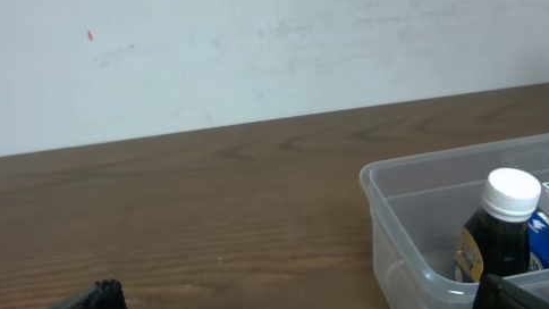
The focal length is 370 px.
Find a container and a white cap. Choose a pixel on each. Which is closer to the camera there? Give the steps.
Container: at (422, 188), depth ≈ 29.7 cm
White cap: at (511, 193), depth ≈ 21.2 cm
Comparison: 21.2 < 29.7
Answer: white cap
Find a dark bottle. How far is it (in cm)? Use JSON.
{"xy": [493, 249], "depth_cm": 22.8}
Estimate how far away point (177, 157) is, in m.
0.537
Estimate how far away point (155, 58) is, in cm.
55.0
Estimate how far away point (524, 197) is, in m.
0.210
